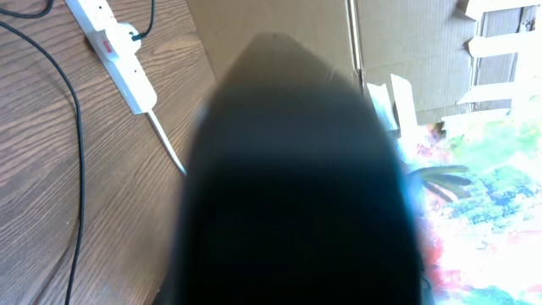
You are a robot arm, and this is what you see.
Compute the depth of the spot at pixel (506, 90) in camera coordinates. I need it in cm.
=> Approximately 79.0 cm.
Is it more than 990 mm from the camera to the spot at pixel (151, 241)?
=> No
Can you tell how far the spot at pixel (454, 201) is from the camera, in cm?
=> Looks like 105.3 cm.
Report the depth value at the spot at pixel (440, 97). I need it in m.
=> It's about 0.826 m away.
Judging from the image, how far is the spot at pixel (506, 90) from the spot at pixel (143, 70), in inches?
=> Roughly 38.0 in in a straight line.
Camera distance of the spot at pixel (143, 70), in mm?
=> It's 528 mm away.
